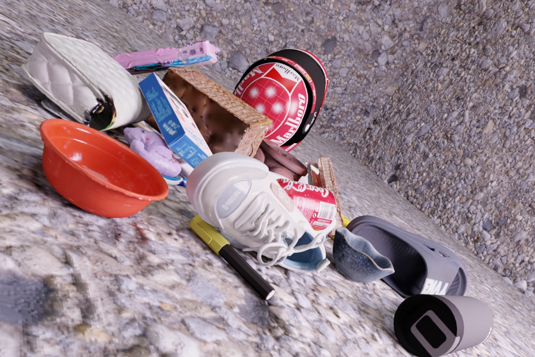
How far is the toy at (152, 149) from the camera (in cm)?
67.6
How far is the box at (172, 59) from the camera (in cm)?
92.7
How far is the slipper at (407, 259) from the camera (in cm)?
90.7
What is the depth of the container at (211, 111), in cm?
89.0
